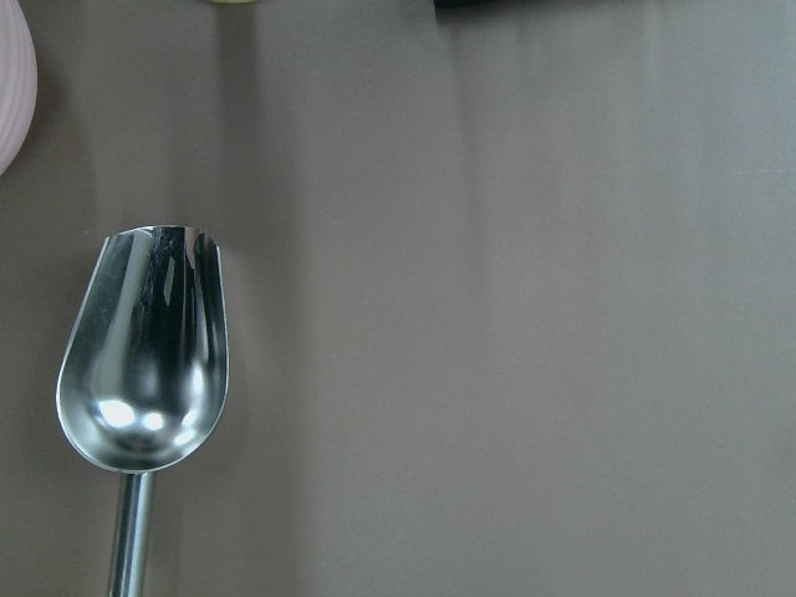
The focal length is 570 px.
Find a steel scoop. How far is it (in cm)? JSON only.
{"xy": [144, 350], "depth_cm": 33.2}
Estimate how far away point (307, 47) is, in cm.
36.2
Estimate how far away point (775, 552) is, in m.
0.367
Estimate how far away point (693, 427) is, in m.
0.366
